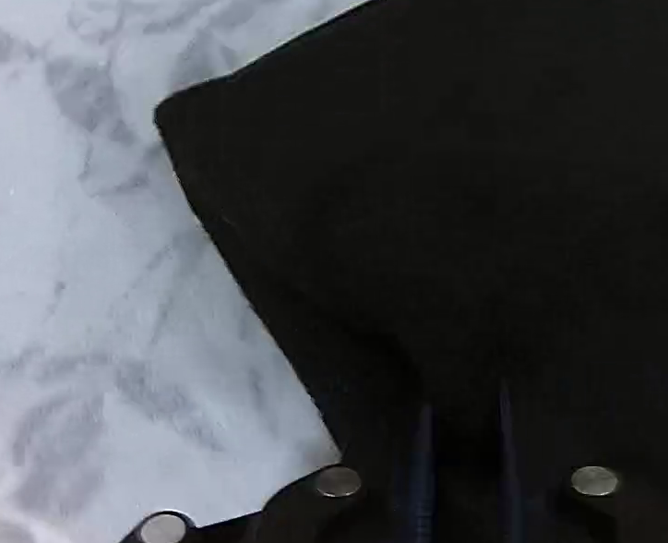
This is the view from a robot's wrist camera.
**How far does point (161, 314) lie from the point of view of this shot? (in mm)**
Around 129 mm.

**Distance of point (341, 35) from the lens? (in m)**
Estimated at 0.145 m.

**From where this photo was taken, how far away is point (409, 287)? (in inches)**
5.2 in, roughly.

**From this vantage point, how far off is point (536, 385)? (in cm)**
Roughly 13.2 cm from the viewpoint.

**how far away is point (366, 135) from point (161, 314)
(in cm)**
Straight line: 6.6 cm.

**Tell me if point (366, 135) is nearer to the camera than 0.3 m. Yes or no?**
Yes.

